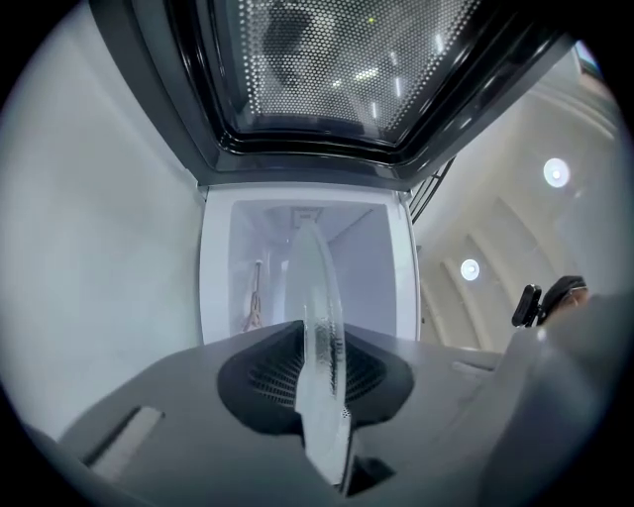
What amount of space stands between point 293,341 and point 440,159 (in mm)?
192

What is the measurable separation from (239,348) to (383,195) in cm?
19.8

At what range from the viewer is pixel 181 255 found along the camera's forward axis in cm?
11.2

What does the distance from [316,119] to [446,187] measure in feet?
12.093

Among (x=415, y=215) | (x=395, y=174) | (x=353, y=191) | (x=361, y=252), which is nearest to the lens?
(x=395, y=174)

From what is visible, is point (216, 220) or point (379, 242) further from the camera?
point (379, 242)

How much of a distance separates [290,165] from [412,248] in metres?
0.160

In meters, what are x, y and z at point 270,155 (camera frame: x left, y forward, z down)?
(0.033, 0.102, -0.074)

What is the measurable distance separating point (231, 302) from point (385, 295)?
173mm

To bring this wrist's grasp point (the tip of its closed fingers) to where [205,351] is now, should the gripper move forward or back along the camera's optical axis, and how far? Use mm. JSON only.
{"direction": "back", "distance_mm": 49}

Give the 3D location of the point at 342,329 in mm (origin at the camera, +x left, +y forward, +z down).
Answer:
(-20, 97, 54)

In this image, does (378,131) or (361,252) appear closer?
(378,131)

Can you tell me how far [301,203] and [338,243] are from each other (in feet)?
0.672

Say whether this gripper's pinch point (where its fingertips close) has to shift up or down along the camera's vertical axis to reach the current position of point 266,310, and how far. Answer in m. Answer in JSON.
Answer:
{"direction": "down", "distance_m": 0.084}

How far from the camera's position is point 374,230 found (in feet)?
0.634

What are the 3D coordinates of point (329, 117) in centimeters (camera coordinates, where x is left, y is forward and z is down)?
(-1.1, 8.8, -9.9)

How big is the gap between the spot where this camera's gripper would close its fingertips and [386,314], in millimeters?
99

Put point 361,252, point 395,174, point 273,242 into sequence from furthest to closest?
point 273,242
point 361,252
point 395,174

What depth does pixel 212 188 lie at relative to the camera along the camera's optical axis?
5.34 inches

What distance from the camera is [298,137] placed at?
0.330 ft

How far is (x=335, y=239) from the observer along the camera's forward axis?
359mm

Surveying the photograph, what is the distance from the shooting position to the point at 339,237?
33.5 centimetres

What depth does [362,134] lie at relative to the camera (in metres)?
0.100

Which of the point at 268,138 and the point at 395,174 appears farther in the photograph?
the point at 395,174

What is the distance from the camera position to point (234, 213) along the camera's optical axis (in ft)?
0.466

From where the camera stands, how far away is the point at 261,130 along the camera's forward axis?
9.3 cm

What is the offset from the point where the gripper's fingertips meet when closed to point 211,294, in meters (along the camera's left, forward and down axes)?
(0.104, 0.012, -0.013)
